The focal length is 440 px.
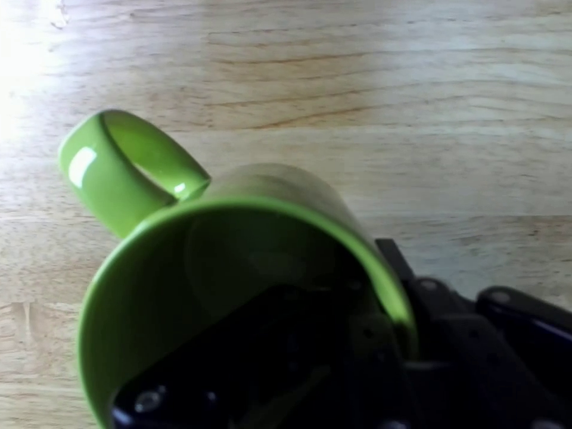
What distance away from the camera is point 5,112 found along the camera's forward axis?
0.255 metres

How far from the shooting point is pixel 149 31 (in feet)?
0.784

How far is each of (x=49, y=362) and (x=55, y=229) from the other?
0.288ft

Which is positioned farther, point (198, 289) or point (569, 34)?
point (569, 34)

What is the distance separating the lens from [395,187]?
0.781ft

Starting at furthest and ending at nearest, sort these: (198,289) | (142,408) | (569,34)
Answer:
(569,34), (198,289), (142,408)

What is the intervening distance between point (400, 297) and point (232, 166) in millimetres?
151

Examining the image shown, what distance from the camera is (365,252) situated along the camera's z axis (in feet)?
0.371

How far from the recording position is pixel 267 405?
111mm

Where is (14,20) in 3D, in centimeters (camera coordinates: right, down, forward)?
(-15.2, -10.8, 24.6)

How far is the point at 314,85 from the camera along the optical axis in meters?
0.234

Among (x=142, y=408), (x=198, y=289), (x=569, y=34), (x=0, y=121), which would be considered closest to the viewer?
(x=142, y=408)

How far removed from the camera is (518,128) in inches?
8.92

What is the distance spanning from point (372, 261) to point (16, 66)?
0.795 ft

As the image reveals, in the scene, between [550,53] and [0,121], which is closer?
[550,53]

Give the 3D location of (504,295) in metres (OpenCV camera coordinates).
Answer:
(0.060, 0.022, 0.120)

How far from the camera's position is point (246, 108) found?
240 millimetres

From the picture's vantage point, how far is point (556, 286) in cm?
23.8

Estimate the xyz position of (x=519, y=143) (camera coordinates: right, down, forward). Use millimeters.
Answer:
(122, -37, 228)

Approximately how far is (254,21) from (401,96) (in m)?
0.087

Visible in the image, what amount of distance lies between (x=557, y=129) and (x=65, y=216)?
0.910 feet

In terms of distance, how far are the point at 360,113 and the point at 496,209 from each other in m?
0.089

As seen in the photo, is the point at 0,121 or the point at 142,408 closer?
the point at 142,408
